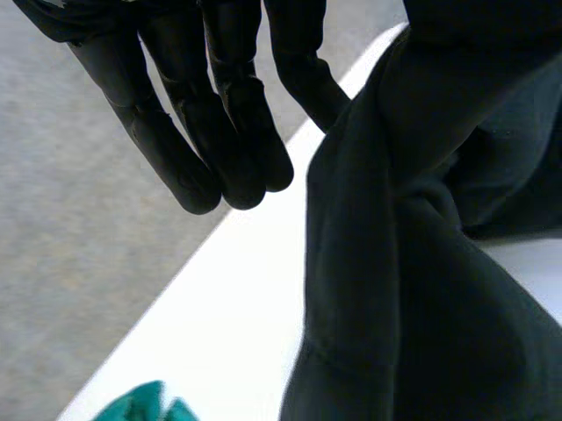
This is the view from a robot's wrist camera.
[INFO] pixel (x=226, y=391) z distance from camera: 40.1 centimeters
[INFO] pixel (x=176, y=338) depth: 55.3 centimeters
[INFO] distance from camera to pixel (x=86, y=102): 60.7 centimeters
[INFO] pixel (x=40, y=280) depth: 60.1 centimeters
[INFO] distance from pixel (x=18, y=182) to pixel (x=86, y=102): 17.8 centimeters
[INFO] camera-to-pixel (x=236, y=270) distance: 58.2 centimeters
